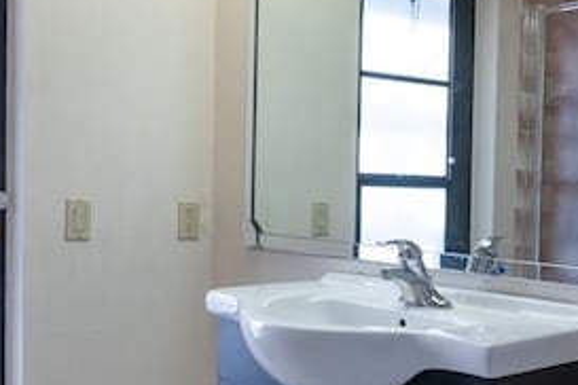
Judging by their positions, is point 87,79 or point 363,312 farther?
point 87,79

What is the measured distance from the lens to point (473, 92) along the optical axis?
6.11 feet

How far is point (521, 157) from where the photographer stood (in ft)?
5.71

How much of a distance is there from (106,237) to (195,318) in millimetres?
381

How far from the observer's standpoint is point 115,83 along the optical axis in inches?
99.3

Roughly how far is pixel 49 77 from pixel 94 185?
31 centimetres

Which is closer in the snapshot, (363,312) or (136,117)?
(363,312)

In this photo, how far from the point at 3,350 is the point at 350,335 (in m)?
1.36

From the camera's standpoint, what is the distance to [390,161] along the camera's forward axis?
2098 millimetres

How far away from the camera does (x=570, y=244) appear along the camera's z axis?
1.63m

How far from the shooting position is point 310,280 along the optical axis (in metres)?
2.31

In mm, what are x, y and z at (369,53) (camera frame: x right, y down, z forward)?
(202, -344, 2165)

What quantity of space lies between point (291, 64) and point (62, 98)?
62cm

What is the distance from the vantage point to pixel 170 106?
2622 mm

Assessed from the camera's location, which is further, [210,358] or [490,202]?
[210,358]

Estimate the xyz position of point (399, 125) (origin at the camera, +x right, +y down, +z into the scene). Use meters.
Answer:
(0.27, -0.16, 2.08)

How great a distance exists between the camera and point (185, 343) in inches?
105

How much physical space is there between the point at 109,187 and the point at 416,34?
3.29 feet

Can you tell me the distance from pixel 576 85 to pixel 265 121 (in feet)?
3.43

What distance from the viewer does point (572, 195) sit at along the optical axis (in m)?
1.63

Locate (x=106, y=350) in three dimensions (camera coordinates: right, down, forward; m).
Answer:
(-0.51, 0.45, 2.53)
